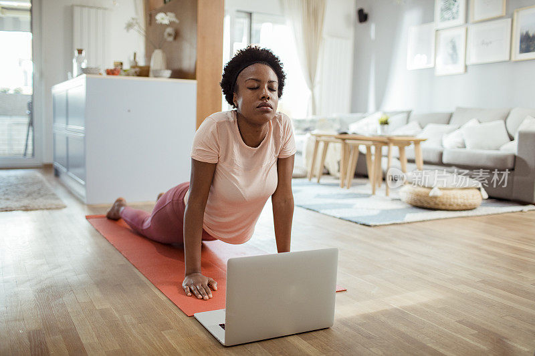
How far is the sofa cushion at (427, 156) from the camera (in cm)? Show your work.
Edges: (405, 154), (442, 156)
Physical span ≈ 37.3 cm
Span in pixels = sqrt((442 - 405)^2 + (156 - 154)^2) = 37 px
Focal length ≈ 490 px
Distance = focal length * physical span / span in pixels = 490 * 37.3 / 37 = 494.0 cm
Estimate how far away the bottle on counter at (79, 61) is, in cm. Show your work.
Edges: (78, 48), (77, 76)
Physical span ≈ 24.5 cm
Span in pixels = sqrt((78 - 77)^2 + (76 - 48)^2) = 28 px
Distance = focal length * physical span / span in pixels = 490 * 24.5 / 28 = 428.8 cm
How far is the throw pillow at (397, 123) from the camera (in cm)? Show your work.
Edges: (388, 125), (408, 114)
Physical span ≈ 29.2 cm
Span in pixels = sqrt((408 - 388)^2 + (125 - 114)^2) = 23 px
Distance = focal length * physical span / span in pixels = 490 * 29.2 / 23 = 622.1 cm
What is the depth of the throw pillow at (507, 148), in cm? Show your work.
Edges: (499, 149), (517, 149)
Physical span ≈ 17.1 cm
Span in pixels = 517 - 499 = 18 px
Distance = focal length * physical span / span in pixels = 490 * 17.1 / 18 = 465.5 cm
